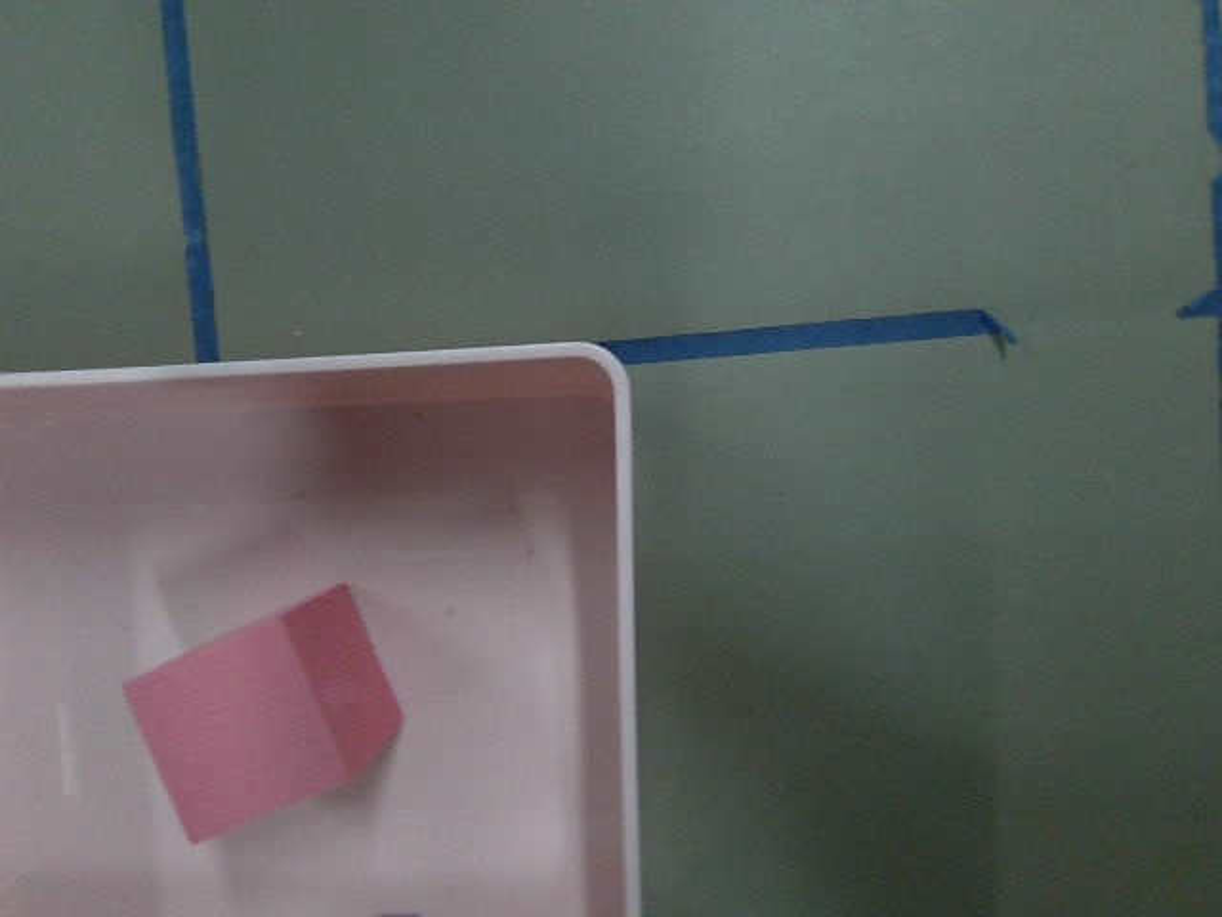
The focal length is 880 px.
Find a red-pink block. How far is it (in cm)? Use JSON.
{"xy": [264, 717], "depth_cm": 30.0}
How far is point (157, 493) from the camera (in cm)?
36.4
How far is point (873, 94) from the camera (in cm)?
33.5
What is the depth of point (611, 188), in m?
0.345
